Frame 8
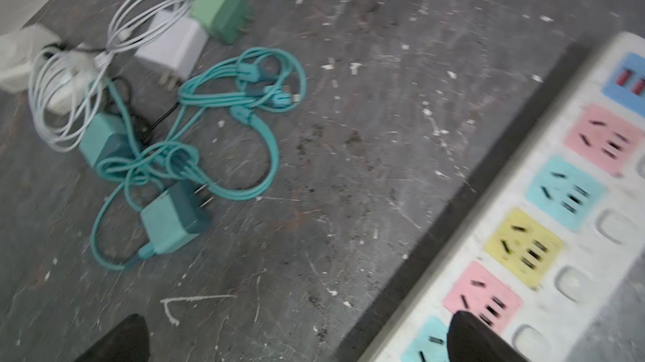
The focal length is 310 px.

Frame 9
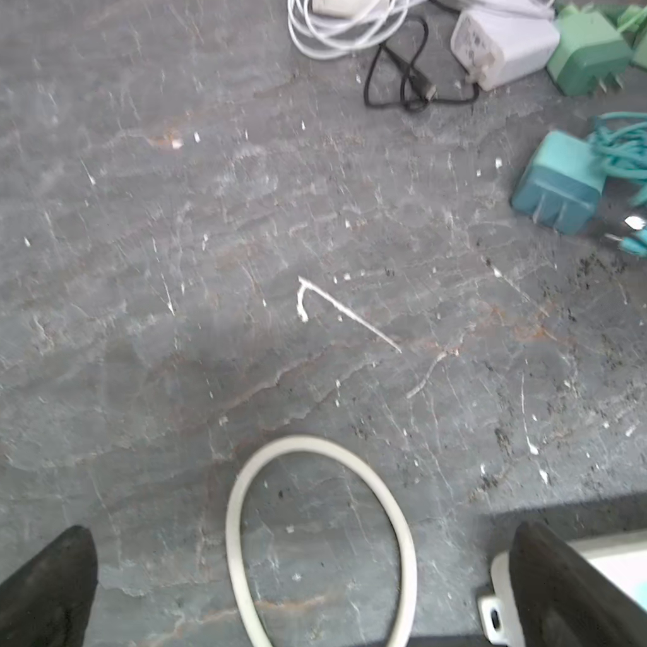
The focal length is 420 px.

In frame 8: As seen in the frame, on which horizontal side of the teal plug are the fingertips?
right

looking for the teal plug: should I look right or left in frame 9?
right

